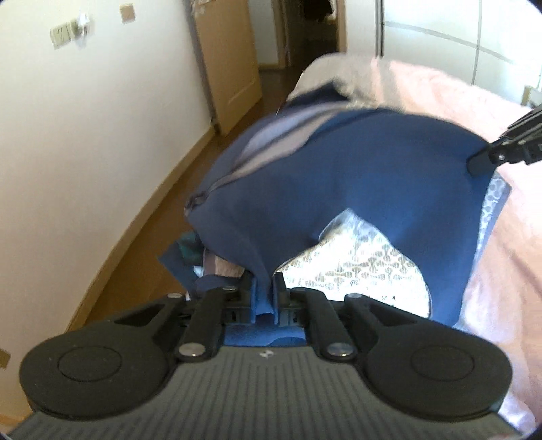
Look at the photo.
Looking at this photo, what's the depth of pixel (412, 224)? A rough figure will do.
About 7 inches from the camera.
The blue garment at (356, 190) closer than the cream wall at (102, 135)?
Yes
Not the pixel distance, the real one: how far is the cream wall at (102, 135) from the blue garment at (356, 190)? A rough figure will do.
Somewhere around 45 inches.
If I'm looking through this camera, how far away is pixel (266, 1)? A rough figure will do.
It's about 81 inches away.
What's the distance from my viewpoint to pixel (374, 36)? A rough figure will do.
59 inches or so.
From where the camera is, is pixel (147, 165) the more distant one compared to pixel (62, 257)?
Yes
